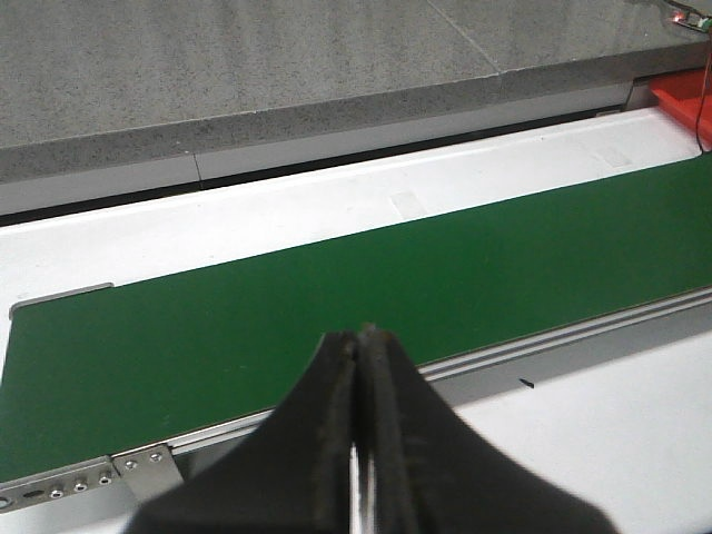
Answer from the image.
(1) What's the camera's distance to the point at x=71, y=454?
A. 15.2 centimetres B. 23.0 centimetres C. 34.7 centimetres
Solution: C
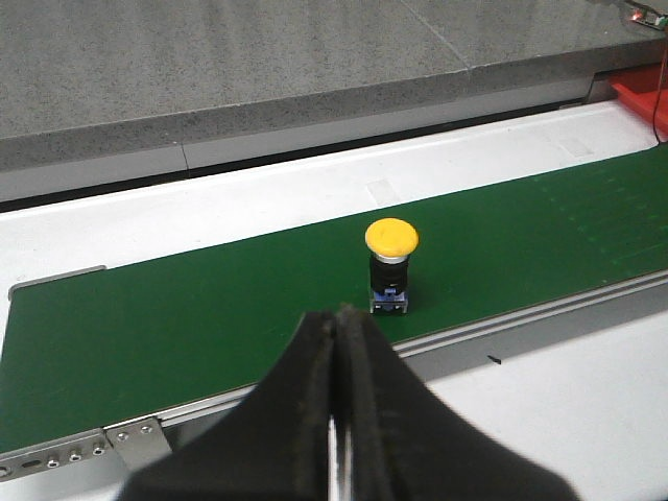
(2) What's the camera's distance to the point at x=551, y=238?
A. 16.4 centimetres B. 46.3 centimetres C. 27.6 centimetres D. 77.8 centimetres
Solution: B
